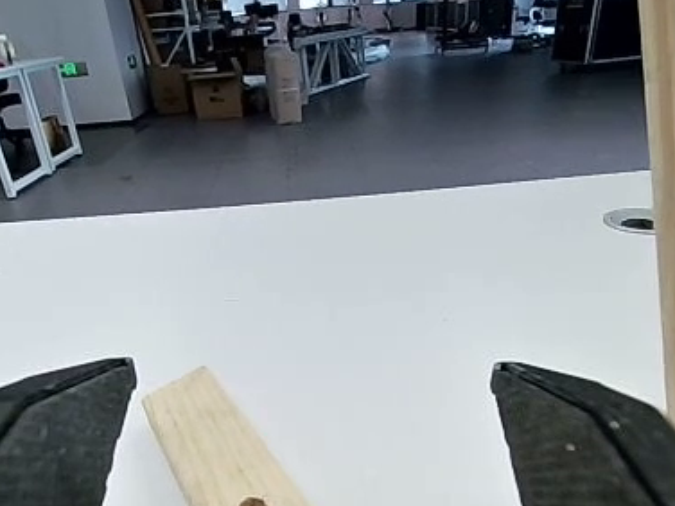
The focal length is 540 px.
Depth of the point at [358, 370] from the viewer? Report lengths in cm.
approx. 29.5 centimetres
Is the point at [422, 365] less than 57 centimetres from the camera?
yes
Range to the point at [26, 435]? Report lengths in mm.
approx. 64 millimetres
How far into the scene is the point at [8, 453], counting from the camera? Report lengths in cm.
approx. 6.0 centimetres
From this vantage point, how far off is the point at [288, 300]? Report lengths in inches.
approx. 14.8 inches
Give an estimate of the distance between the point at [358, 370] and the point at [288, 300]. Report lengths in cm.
approx. 9.7 centimetres
